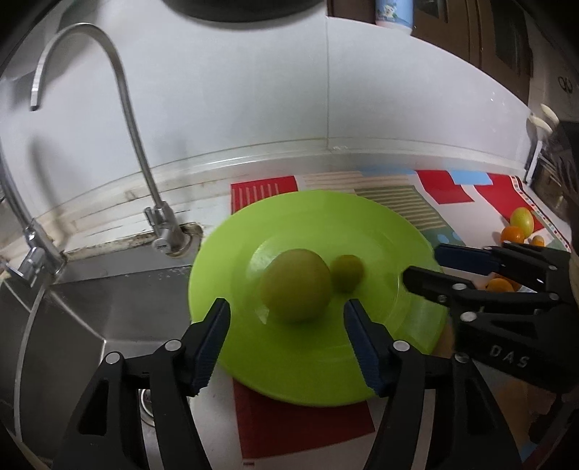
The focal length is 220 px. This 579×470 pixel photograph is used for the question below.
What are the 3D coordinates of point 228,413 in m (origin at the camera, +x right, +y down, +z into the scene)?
(-0.037, 0.106, 0.107)

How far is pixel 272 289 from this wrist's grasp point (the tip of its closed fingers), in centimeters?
1.3

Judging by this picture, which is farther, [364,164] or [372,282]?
[364,164]

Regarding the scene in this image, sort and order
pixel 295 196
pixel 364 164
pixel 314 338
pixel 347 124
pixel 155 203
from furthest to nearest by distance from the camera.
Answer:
pixel 364 164, pixel 347 124, pixel 295 196, pixel 155 203, pixel 314 338

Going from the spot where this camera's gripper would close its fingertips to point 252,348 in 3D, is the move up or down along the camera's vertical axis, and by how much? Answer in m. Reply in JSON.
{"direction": "down", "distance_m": 0.033}

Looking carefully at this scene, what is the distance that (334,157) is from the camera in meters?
0.296

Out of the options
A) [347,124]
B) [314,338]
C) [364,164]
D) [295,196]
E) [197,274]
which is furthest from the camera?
[364,164]

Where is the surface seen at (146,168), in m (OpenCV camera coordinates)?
(-0.139, -0.077, 0.179)

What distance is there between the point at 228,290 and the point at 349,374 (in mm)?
109

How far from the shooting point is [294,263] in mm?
139

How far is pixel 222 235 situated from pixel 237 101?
172 millimetres

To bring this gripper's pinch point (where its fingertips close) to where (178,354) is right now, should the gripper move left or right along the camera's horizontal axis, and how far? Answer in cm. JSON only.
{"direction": "left", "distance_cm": 4.0}

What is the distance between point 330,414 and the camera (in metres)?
0.110

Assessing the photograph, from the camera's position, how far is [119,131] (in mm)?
212

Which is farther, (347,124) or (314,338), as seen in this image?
(347,124)

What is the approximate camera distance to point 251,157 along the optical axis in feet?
0.931

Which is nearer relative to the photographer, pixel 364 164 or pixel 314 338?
pixel 314 338

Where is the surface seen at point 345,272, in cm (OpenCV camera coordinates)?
(4.5, 2.1, 16.6)

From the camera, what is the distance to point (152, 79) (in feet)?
0.585

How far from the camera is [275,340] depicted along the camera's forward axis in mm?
143

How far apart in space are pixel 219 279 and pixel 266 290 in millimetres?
53

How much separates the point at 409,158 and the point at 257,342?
13.71 inches

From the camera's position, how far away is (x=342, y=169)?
1.007 feet

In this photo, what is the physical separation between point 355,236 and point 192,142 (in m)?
0.238

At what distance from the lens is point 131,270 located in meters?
0.231

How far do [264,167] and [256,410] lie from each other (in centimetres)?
27.5

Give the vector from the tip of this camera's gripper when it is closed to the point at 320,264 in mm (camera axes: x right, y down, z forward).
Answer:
(21, -22, 11)
